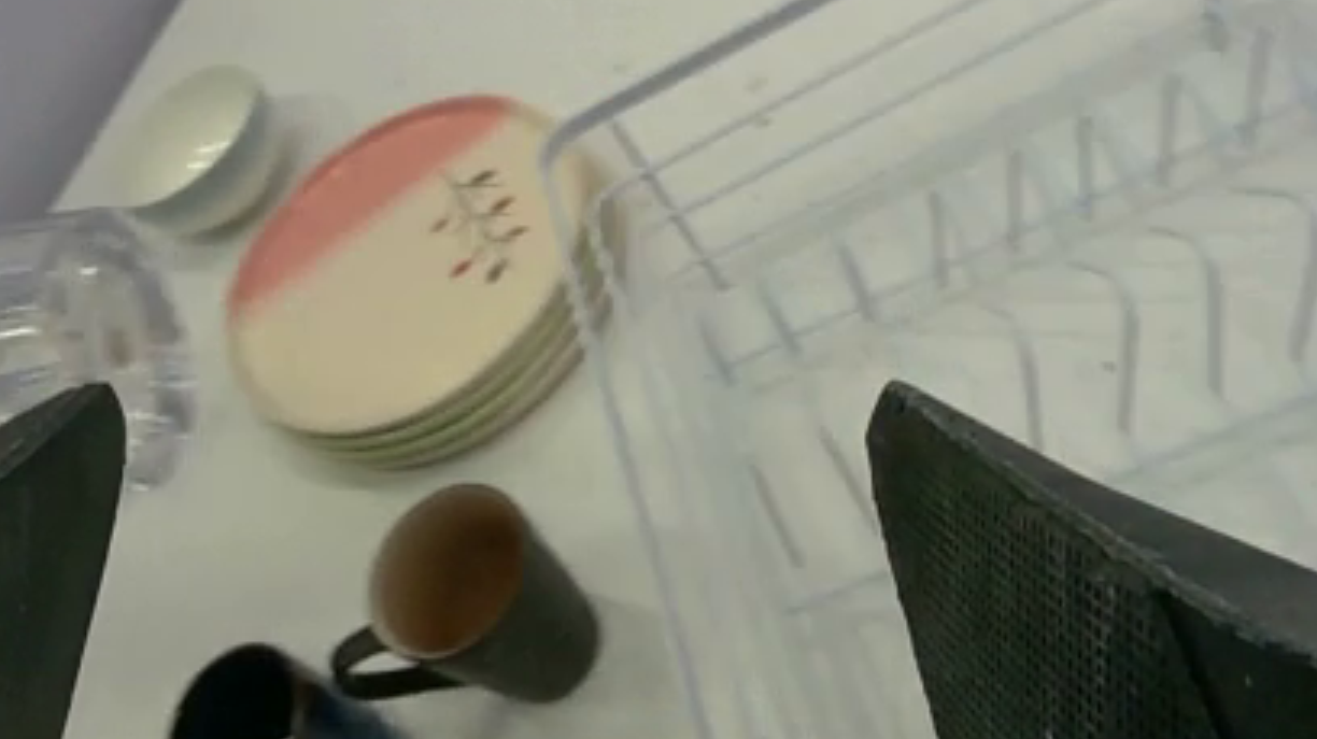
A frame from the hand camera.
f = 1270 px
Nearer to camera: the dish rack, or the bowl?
The dish rack
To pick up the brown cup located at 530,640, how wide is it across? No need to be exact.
3 inches
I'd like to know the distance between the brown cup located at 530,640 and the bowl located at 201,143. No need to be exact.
17 inches
